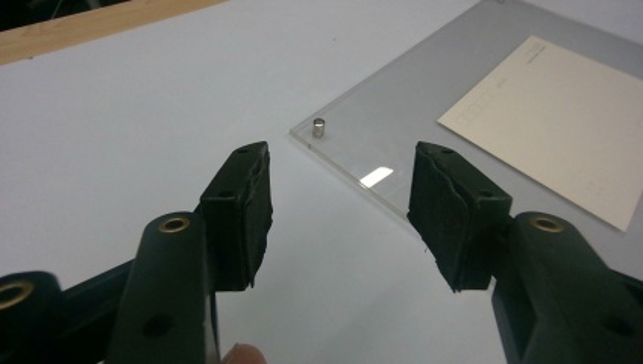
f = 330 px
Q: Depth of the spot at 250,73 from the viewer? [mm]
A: 275
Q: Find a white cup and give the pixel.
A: Not in the image
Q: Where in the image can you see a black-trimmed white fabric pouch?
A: Black-trimmed white fabric pouch not found
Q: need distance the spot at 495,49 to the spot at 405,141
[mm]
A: 168
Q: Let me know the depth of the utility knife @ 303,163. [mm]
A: Utility knife not visible
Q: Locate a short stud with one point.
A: 319,128
